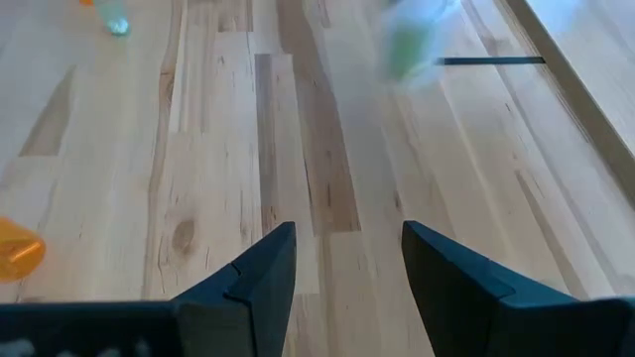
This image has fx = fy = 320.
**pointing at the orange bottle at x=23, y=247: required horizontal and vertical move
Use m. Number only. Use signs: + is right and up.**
[-0.235, -0.076]

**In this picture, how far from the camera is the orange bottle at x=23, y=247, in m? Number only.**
0.238

